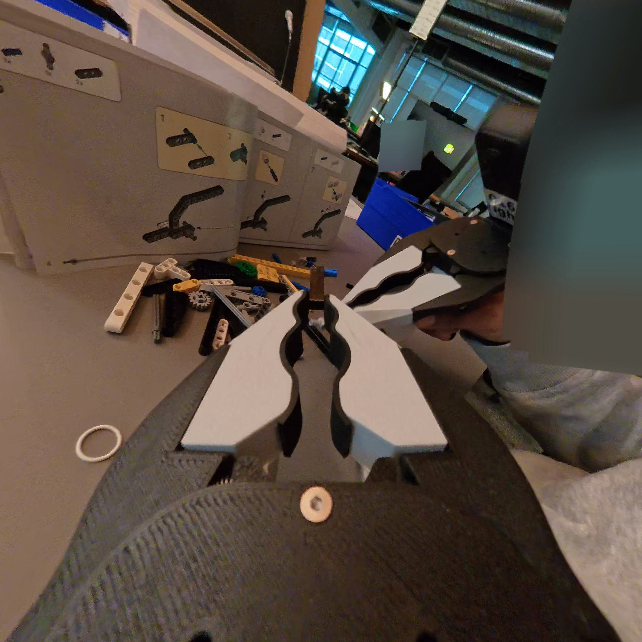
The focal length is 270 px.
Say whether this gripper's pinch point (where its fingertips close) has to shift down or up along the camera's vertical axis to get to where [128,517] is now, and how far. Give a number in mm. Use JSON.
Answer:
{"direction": "down", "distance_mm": 52}

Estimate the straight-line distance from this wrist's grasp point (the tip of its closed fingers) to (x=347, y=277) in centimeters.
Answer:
25.1

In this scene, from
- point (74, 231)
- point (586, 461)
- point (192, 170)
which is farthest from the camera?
point (586, 461)

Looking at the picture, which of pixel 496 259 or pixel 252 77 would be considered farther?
pixel 252 77

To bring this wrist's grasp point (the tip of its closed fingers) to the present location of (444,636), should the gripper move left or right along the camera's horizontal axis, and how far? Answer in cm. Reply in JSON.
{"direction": "right", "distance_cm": 1.7}

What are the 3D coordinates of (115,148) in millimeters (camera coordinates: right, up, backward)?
(-130, 109, -170)

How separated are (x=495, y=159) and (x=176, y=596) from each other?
0.232 m

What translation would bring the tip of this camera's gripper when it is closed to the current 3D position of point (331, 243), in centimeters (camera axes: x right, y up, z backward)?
(1.6, 10.7, -27.0)

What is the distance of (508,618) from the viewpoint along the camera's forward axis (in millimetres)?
38

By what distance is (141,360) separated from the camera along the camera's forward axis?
16.1cm

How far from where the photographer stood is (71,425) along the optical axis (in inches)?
4.88

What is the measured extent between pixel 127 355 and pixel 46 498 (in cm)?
7.3

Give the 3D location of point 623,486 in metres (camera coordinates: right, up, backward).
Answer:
(0.218, -0.119, -0.194)

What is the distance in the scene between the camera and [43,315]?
0.151m

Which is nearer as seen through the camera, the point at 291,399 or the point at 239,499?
the point at 239,499

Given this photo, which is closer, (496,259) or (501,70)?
(496,259)

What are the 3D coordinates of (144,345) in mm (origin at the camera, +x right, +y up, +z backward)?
(-110, -15, -168)

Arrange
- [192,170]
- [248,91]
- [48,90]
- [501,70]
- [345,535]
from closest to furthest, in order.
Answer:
[345,535]
[48,90]
[192,170]
[248,91]
[501,70]

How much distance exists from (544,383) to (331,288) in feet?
0.798

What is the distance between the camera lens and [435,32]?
4.913m

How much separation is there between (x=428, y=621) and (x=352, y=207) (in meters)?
0.778

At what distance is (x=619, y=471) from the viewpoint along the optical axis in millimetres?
208

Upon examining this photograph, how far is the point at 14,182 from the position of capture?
0.147 metres

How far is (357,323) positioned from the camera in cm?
10.7

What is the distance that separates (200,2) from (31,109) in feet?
1.066

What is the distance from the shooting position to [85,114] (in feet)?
0.508

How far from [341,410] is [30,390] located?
0.494ft
